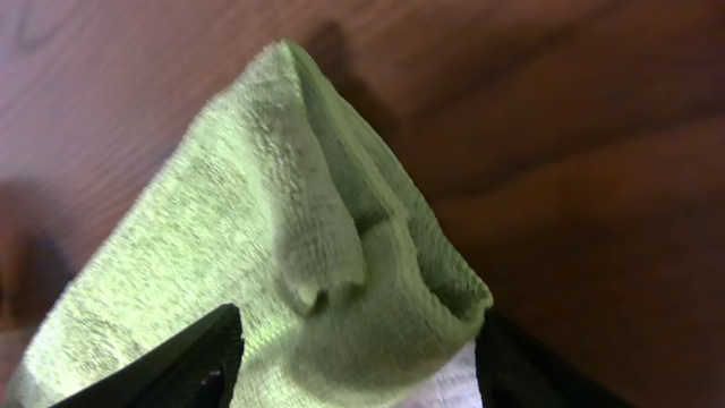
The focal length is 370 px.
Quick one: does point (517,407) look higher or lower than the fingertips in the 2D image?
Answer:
Lower
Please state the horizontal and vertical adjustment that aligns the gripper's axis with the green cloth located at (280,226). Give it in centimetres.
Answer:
Left 2.2 centimetres, then up 2.2 centimetres
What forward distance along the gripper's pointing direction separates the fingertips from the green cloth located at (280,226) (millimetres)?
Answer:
Around 19 millimetres
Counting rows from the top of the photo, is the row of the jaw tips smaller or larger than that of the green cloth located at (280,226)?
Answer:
Larger
